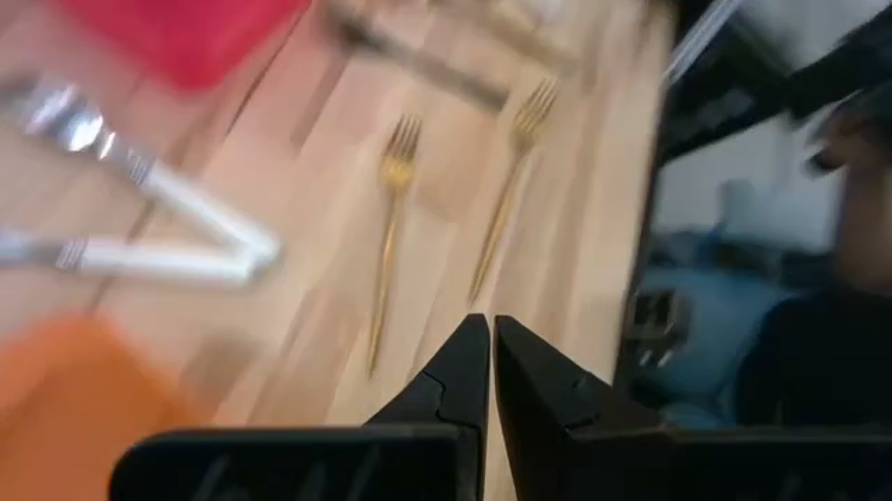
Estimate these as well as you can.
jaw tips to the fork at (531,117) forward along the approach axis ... 13.4 inches
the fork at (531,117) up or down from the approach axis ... up
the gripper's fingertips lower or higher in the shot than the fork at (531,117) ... lower
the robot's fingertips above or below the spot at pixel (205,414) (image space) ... above
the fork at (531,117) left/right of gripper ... right
